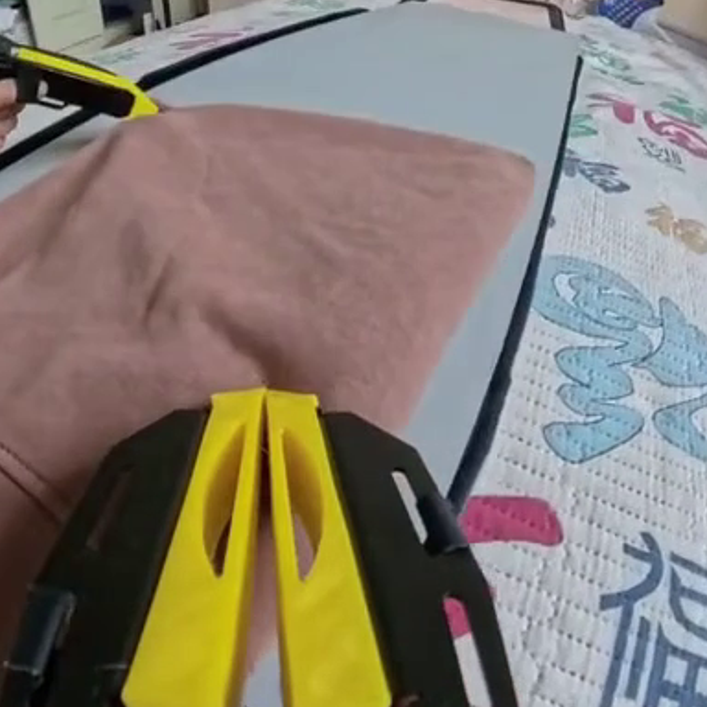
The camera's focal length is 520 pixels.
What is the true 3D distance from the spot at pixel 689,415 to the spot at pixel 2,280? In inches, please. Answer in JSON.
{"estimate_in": 20.2}
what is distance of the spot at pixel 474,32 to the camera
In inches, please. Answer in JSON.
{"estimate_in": 49.2}
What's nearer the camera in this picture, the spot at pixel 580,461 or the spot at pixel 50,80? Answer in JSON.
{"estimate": "spot at pixel 580,461"}
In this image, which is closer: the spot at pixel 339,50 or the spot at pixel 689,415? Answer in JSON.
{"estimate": "spot at pixel 689,415"}
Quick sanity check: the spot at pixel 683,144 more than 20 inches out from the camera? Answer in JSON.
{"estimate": true}
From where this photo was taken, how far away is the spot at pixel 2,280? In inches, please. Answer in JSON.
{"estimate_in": 12.0}
